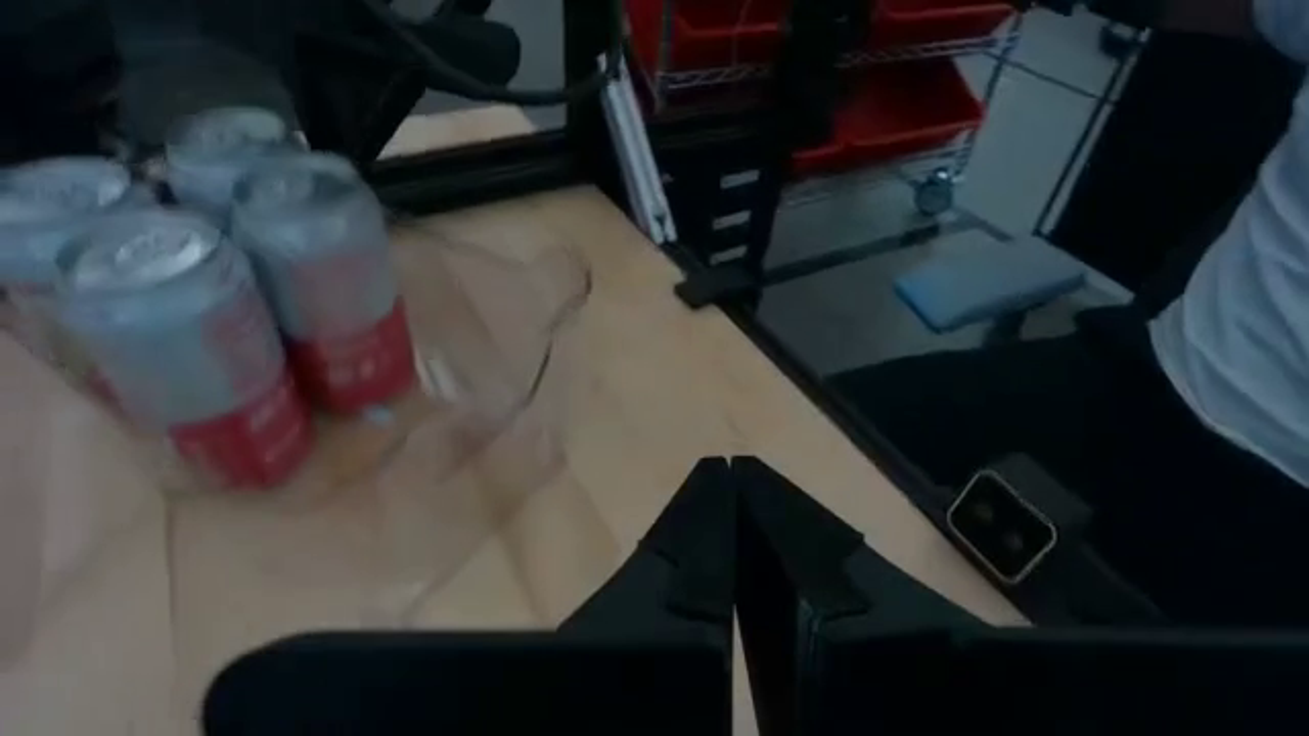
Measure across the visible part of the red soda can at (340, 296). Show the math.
Physical span ≈ 13.0 cm
Edge pixels: (278, 158), (386, 398)
Span in the image = sqrt((386 - 278)^2 + (398 - 158)^2) = 263 px
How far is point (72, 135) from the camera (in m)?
0.363
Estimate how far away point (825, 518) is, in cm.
8.0
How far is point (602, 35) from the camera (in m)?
0.515
